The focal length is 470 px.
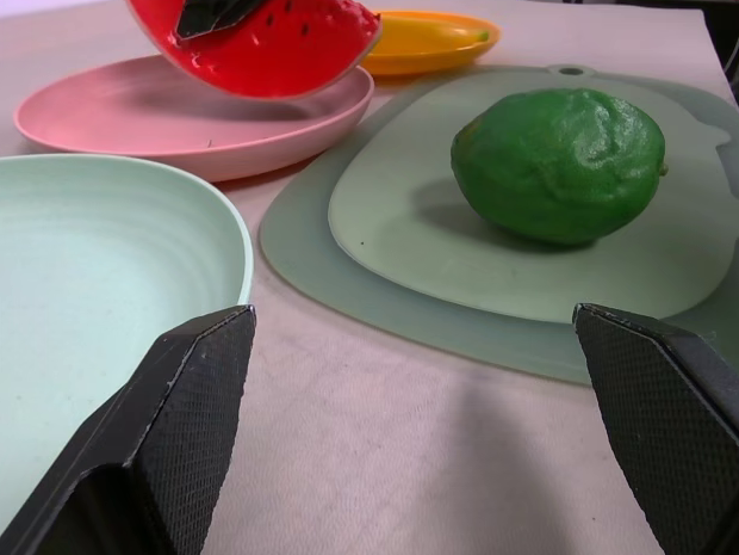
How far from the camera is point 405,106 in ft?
0.993

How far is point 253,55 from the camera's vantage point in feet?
0.881

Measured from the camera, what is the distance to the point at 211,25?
258mm

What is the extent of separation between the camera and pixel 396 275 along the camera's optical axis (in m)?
0.165

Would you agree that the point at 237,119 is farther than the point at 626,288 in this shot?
Yes

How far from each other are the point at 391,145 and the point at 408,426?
17.0cm

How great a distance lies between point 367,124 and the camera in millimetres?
277

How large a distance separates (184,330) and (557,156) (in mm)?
121

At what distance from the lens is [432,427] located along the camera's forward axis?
12.1 cm

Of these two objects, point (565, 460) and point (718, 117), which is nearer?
point (565, 460)

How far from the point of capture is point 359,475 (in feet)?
0.365

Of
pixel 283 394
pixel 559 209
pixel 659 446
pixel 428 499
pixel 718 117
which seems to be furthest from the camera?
pixel 718 117

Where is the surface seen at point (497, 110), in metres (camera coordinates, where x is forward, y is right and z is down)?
(0.163, 0.045, -0.058)

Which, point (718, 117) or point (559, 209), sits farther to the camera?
point (718, 117)

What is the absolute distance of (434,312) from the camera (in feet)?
0.496

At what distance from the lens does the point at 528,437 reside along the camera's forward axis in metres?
0.118

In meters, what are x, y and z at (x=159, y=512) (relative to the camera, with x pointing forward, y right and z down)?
(0.061, -0.028, 0.031)

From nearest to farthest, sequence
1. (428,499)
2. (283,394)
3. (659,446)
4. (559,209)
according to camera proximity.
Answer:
(659,446) → (428,499) → (283,394) → (559,209)

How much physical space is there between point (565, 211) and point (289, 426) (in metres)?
0.108

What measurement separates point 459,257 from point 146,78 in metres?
0.273

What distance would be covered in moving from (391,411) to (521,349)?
4.3 centimetres

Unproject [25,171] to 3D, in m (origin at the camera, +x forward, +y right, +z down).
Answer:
(0.197, -0.145, -0.045)

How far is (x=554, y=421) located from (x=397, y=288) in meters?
0.065
